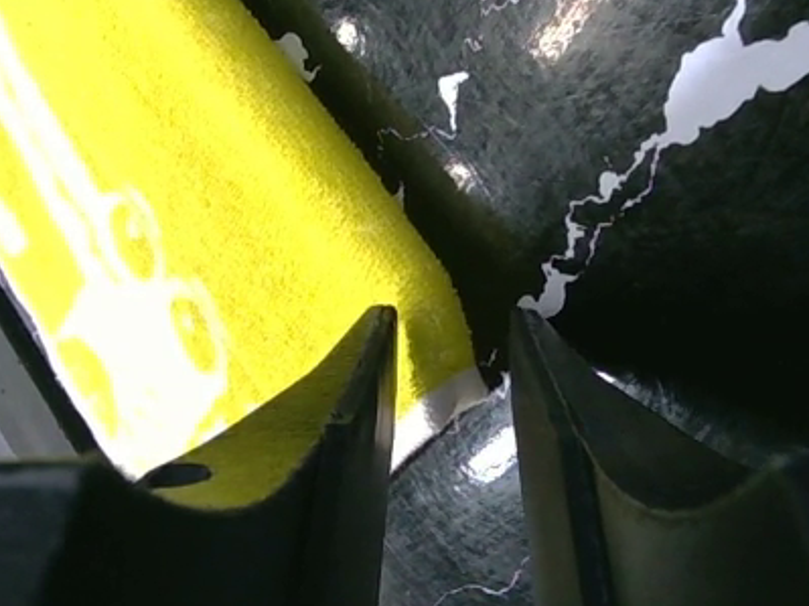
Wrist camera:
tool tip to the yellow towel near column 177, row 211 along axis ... 0.059 m
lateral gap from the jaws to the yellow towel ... left: 0.075 m
